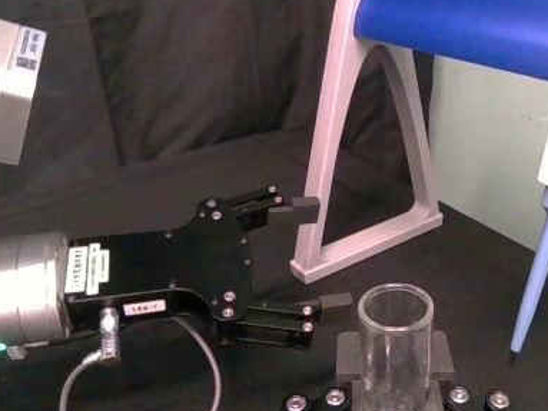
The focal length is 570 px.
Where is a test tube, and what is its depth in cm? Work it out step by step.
Pixel: (397, 310)
Edges: (364, 373), (429, 373)
Size in pixels = 429 - 364 = 65 px
True size ≈ 1.6 cm
Depth = focal length × true size / size in pixels = 570 × 1.6 / 65 = 14.0 cm
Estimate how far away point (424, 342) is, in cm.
13.0
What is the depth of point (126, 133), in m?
0.72
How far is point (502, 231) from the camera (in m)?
0.98
